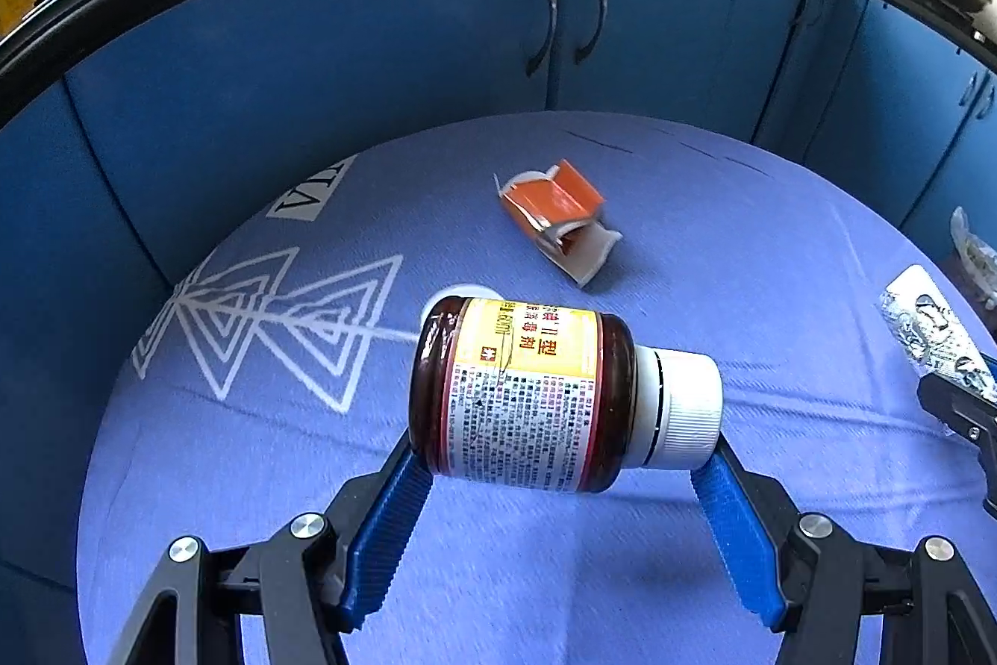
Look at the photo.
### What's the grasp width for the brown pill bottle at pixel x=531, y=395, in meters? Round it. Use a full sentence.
The brown pill bottle at pixel x=531, y=395 has a width of 0.04 meters.

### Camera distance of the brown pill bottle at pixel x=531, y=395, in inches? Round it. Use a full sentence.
From the viewpoint of this photo, the brown pill bottle at pixel x=531, y=395 is 3 inches away.

